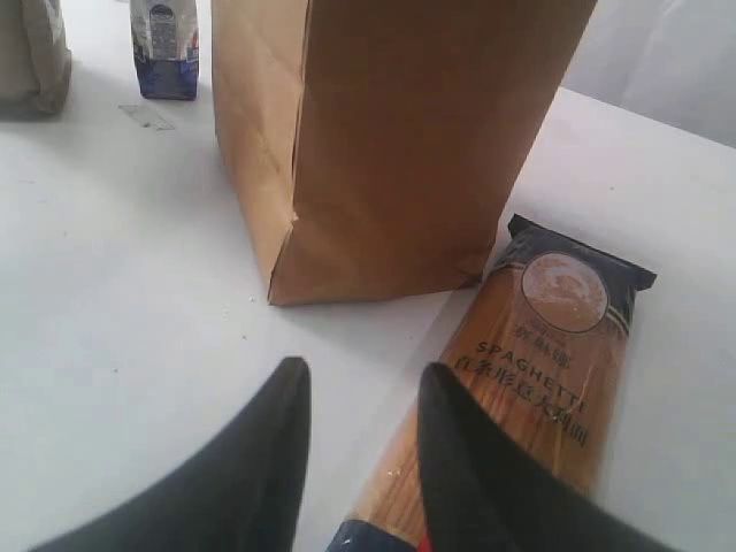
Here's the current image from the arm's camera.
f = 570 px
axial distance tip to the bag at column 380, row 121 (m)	0.160
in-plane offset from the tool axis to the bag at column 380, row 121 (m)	0.009 to the right and 0.036 up
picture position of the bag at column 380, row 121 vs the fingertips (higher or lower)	higher
